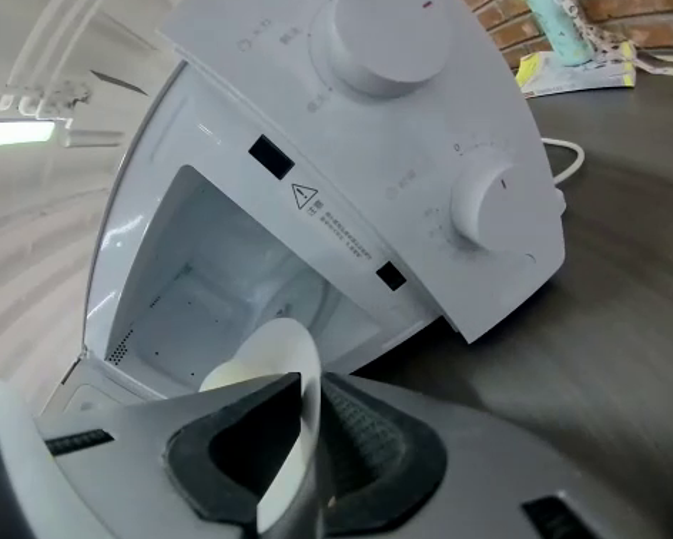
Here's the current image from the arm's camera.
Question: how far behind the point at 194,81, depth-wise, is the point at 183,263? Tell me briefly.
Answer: Roughly 11.2 inches farther from the camera.

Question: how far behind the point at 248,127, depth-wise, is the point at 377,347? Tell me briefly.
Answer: Roughly 3.7 inches farther from the camera.

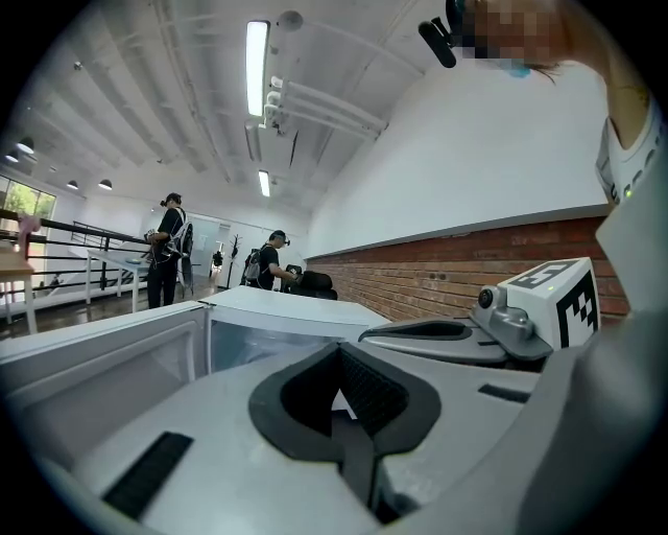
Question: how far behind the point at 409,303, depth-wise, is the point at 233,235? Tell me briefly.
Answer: Roughly 117.9 inches farther from the camera.

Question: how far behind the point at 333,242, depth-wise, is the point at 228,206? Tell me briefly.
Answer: Roughly 61.0 inches farther from the camera.

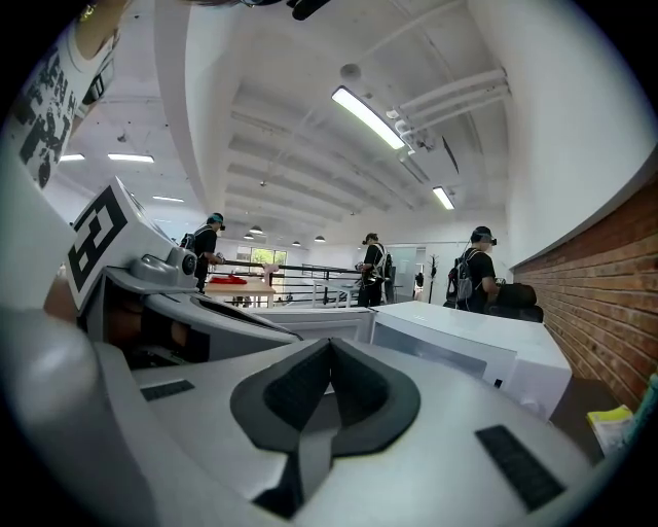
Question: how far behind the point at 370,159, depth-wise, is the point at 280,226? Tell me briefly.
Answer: Roughly 100.8 inches farther from the camera.

